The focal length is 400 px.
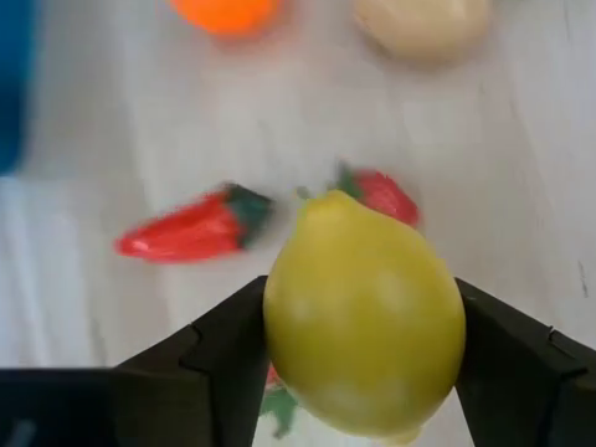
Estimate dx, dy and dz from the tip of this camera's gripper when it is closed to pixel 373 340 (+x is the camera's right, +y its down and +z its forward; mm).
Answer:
(-3, 0, -39)

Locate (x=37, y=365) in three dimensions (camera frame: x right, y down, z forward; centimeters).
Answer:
(-14.9, 8.2, 23.7)

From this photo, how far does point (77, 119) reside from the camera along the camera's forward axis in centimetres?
22.7

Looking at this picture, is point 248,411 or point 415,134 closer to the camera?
point 248,411

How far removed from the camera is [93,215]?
225mm

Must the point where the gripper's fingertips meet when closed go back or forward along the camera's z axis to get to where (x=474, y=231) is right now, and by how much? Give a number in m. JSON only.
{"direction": "forward", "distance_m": 0.067}

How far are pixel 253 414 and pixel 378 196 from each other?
0.341 feet

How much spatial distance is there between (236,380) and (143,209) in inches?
6.37

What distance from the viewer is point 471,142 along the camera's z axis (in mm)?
175

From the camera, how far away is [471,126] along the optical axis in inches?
6.89

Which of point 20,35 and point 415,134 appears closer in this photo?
point 415,134

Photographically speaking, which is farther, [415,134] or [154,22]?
[154,22]

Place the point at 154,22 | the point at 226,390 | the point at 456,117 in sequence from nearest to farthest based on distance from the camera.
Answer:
the point at 226,390, the point at 456,117, the point at 154,22

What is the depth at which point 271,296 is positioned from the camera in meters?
0.08

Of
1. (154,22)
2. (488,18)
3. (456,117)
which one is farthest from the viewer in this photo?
(154,22)

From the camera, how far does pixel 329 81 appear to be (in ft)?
0.63

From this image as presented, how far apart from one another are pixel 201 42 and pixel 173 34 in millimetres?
17

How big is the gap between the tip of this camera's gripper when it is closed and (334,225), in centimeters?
3.8

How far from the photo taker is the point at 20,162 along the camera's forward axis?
23.7cm

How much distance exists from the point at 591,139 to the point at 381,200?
93 millimetres

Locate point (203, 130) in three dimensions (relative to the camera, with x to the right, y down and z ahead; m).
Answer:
(-0.048, -0.047, 0.208)

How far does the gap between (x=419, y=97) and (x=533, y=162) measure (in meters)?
0.06

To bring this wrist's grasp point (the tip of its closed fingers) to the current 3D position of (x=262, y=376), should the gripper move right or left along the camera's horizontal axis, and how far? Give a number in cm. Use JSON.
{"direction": "left", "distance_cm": 2.5}

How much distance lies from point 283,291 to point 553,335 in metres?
0.05

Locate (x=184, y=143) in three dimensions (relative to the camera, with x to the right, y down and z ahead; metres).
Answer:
(-0.058, -0.041, 0.211)

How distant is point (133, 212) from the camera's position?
0.718 ft

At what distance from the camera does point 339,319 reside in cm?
7.1
